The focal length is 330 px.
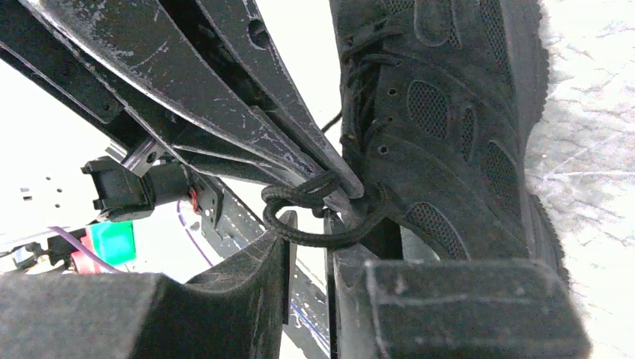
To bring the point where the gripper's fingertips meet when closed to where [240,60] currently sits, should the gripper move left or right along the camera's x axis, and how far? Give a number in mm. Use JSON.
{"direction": "left", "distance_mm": 20}

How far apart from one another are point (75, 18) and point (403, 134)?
117 mm

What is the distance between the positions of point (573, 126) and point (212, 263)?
0.521m

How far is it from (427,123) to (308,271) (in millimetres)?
268

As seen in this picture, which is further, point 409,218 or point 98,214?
point 98,214

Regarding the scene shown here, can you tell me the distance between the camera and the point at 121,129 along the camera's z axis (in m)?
0.127

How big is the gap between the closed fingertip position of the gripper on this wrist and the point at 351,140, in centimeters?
4.1

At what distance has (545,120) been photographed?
18.1 centimetres

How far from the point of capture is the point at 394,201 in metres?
0.139

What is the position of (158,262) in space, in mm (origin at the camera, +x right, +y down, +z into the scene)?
(-391, 200, 765)

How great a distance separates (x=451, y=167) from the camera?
13.9cm

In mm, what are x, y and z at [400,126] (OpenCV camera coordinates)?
(34, -23, 145)

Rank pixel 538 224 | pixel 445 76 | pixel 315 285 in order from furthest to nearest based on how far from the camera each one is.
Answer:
1. pixel 315 285
2. pixel 538 224
3. pixel 445 76

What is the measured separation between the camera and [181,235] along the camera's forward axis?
2.025 feet

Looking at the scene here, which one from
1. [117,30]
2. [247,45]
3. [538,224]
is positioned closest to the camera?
[117,30]

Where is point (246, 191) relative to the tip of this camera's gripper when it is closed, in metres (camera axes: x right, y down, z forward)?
(-0.094, -0.002, 0.272)

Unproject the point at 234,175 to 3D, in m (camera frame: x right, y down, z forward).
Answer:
(-0.042, -0.001, 0.152)

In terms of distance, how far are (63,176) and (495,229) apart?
461 millimetres

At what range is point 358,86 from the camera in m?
0.164

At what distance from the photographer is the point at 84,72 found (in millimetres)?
94

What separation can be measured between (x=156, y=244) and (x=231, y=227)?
1.224 feet

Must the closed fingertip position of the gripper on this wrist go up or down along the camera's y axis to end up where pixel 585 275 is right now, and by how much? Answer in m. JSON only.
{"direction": "down", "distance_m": 0.037}

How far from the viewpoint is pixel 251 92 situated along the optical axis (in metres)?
0.110

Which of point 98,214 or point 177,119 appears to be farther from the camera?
point 98,214

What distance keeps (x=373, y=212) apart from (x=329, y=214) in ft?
0.061

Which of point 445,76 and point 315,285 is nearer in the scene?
point 445,76

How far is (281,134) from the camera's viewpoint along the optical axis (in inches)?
4.62
